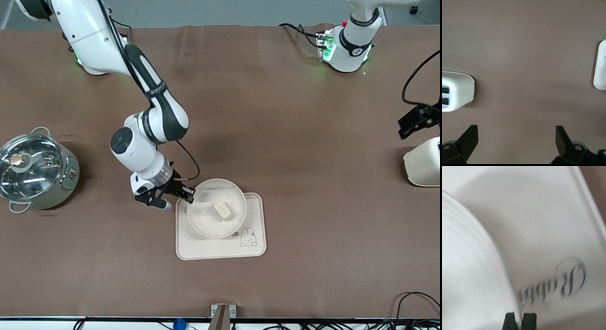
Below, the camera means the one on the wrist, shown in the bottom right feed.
**Question:** The tray @ (x=543, y=202) is how far from the point at (x=480, y=231)? (in centimeters) Leave out the unit.
**Answer:** 6.7

**Question:** Kindly provide the distance between the point at (x=582, y=203) and the point at (x=602, y=231). (in centimeters) Leave out the unit.
**Answer:** 2.6

**Question:** What is the depth value of the tray @ (x=543, y=202)? (in centimeters) Leave out the unit.
**Answer:** 20.8

**Question:** The point at (x=604, y=224) is how far from the camera? (in centimeters) Leave out the unit.
**Answer:** 19.0

**Question:** Please tell me the depth of the point at (x=480, y=231) as seen from the camera. (in centimeters) Leave out the unit.
**Answer:** 16.2

**Question:** How far off is the point at (x=461, y=279) from whoever took this picture? (in centimeters) Leave out the unit.
**Answer:** 19.6

**Question:** What's the depth of the point at (x=602, y=231) in this frame? (in centimeters) Leave out the unit.
**Answer:** 18.9

**Question:** How far is the point at (x=599, y=314) from me, looking through this camera? (in centimeters) Leave out the unit.
**Answer:** 19.7

